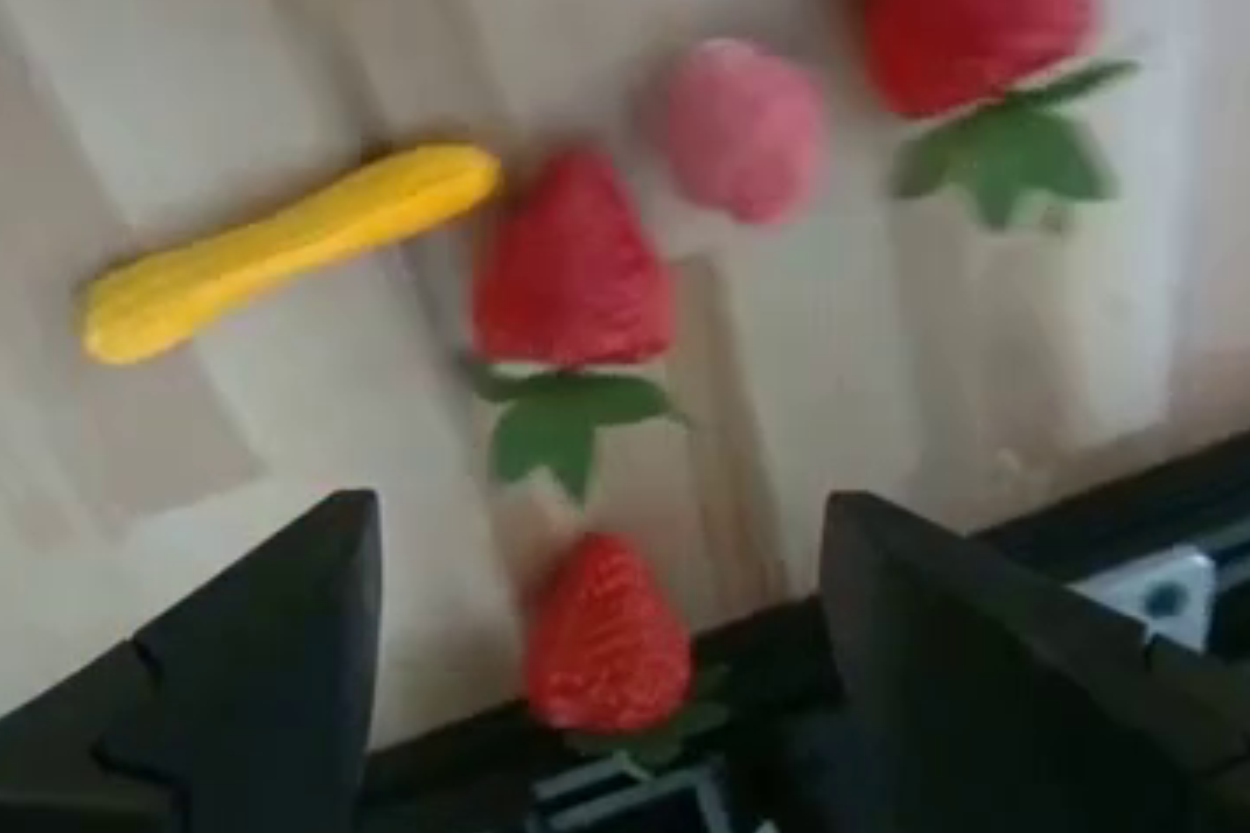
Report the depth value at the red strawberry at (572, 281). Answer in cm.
~16.7 cm.
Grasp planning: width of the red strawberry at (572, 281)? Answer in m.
~0.026 m.
